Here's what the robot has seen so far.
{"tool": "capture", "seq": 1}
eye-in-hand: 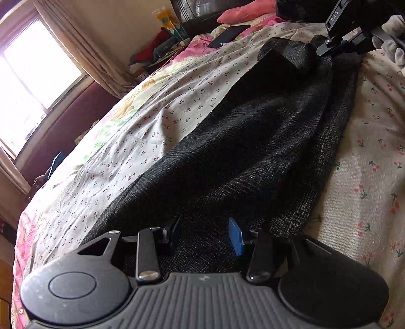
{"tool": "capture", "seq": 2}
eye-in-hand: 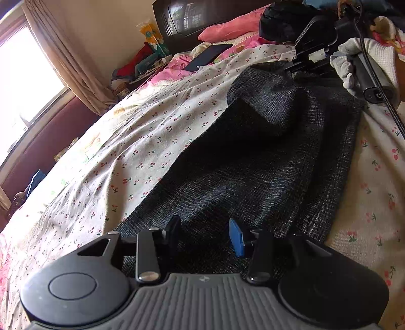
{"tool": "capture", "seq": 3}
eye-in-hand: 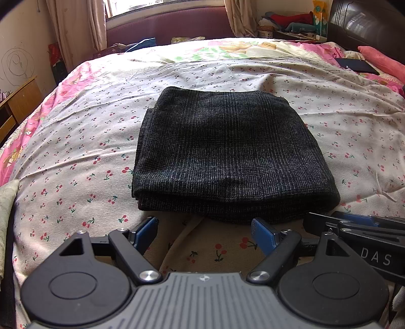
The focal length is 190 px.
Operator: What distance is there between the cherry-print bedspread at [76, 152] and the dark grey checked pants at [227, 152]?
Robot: 26.5 cm
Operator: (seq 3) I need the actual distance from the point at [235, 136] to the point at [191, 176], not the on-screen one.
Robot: 8.0 cm
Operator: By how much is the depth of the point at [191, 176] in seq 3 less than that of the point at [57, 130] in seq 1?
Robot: 134.3 cm
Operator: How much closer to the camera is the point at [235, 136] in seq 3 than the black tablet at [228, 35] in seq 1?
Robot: 51.9 cm
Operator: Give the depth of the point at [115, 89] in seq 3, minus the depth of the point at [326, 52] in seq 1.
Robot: 26.0 cm
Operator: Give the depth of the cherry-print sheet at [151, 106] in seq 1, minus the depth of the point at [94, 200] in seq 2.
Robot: 16.8 cm
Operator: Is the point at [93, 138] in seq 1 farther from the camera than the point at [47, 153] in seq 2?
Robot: no
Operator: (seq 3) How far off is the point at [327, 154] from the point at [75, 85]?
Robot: 93.7 cm
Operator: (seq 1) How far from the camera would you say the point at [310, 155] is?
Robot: 15.7 cm
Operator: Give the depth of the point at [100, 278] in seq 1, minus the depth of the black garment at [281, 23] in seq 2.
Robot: -29.5 cm
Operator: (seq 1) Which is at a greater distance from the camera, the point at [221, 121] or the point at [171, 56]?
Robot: the point at [171, 56]
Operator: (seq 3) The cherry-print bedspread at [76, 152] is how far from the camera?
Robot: 28.0 cm
